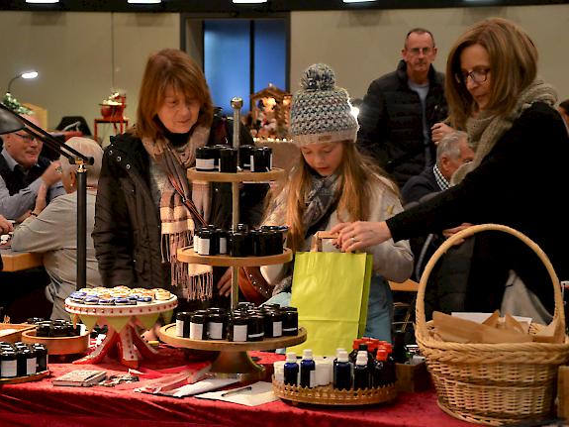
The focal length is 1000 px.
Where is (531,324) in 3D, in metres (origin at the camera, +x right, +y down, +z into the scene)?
(0.63, 0.28, 2.57)

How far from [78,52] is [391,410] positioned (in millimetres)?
10686

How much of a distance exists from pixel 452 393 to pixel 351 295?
559mm

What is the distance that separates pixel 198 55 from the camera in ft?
41.4

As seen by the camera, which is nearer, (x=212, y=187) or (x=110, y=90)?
(x=212, y=187)

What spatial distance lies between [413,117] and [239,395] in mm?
3777

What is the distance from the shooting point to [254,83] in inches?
503

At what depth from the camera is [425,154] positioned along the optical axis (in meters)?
6.14

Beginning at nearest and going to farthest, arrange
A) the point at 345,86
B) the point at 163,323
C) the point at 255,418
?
the point at 255,418
the point at 163,323
the point at 345,86

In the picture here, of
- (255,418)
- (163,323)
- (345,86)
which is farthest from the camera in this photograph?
(345,86)

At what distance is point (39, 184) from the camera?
6210 mm

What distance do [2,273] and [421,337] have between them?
364 centimetres

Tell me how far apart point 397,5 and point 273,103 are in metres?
3.07

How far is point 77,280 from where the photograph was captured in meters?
3.60

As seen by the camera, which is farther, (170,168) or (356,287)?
(170,168)

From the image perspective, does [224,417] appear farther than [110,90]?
No

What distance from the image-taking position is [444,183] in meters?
4.78

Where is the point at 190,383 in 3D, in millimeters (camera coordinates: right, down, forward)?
(-250, 453, 2663)

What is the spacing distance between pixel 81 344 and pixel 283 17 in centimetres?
931

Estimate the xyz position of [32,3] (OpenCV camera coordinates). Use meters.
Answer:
(-3.14, -2.61, 12.43)

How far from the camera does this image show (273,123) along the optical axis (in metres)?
8.80

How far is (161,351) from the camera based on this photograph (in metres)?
3.08

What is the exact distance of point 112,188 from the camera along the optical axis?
3538 mm
